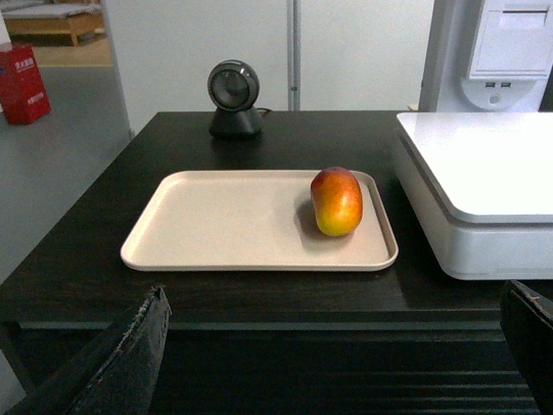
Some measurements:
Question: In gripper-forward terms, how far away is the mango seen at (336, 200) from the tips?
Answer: Roughly 33.0 centimetres.

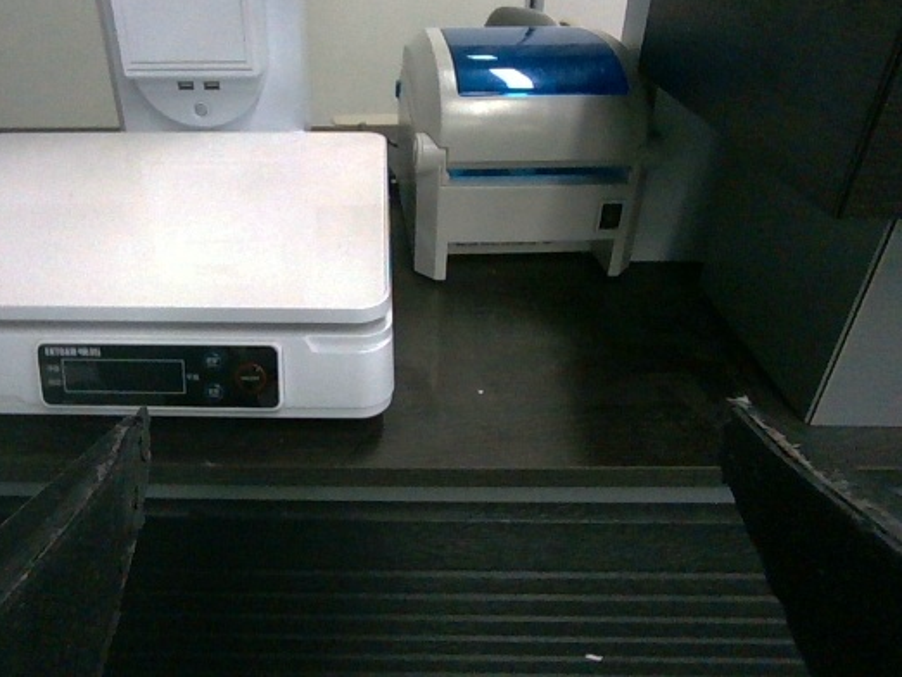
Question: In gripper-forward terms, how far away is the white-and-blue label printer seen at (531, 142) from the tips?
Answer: Roughly 41.6 centimetres.

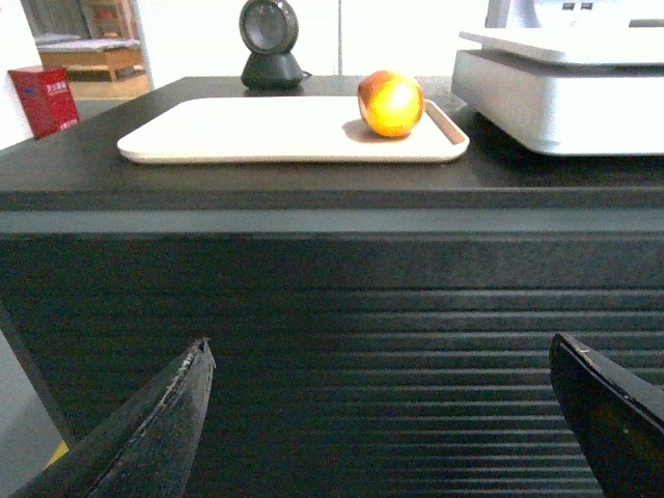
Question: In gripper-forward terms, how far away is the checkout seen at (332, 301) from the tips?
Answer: Roughly 20.3 centimetres.

